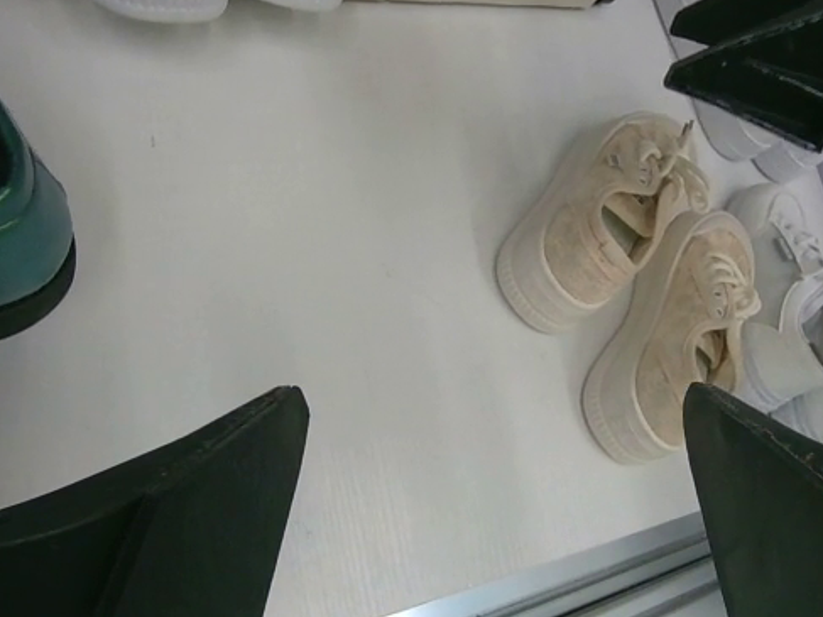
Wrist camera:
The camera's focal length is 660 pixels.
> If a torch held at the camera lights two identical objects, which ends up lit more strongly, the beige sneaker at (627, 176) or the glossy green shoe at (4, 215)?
the glossy green shoe
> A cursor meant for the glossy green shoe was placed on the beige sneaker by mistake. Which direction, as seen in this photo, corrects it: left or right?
left
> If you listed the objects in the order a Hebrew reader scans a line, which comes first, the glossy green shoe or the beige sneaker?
the beige sneaker
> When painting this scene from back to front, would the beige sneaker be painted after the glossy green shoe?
no
